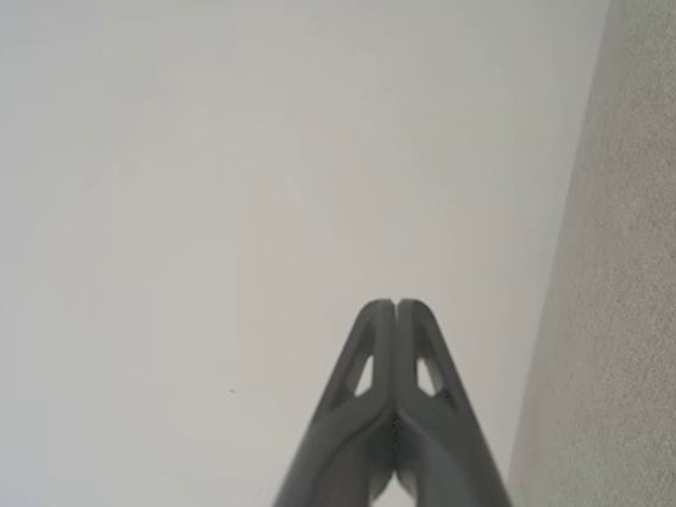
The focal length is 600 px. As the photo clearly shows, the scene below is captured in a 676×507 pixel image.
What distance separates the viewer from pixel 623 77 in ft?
0.951

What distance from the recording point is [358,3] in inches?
20.28

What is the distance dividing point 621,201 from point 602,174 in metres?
0.035

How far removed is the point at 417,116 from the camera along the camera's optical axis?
569mm

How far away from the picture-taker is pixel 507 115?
0.575 meters

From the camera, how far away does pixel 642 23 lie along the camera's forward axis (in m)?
0.269

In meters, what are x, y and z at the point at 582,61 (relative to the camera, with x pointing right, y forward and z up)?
(0.236, 0.547, 0.185)

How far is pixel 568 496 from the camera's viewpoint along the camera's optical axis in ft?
1.247

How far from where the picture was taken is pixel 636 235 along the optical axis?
0.891 ft

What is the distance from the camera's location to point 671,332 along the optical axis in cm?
23.9

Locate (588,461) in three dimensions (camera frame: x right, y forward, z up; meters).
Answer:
(0.144, 0.340, -0.119)

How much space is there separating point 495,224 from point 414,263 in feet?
0.319

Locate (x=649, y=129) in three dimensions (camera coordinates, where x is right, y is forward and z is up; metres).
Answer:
(0.142, 0.259, 0.056)

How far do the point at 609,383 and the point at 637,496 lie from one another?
0.182 feet

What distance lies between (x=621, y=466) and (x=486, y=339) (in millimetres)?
408

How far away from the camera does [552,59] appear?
54.9 cm
